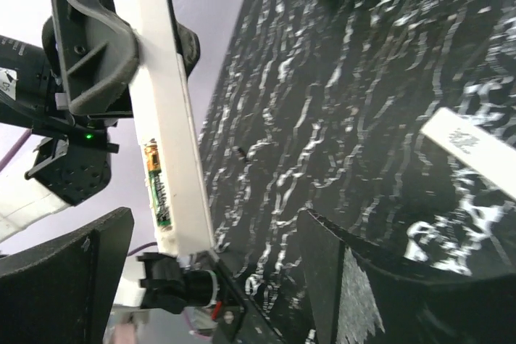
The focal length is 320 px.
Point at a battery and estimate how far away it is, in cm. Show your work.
Position in the image: (151, 150)
Opposite edges: (149, 141), (164, 227)
Size in pixels = √((164 − 149)² + (227 − 141)²) = 87 px
True size ≈ 4.4 cm
Distance = focal length × true size ÷ size in pixels = 320 × 4.4 ÷ 87 = 16.2 cm
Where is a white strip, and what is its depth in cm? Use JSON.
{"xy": [501, 163], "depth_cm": 24.9}
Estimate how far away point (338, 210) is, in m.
0.38
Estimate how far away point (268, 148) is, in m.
0.53
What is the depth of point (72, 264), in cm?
9.2
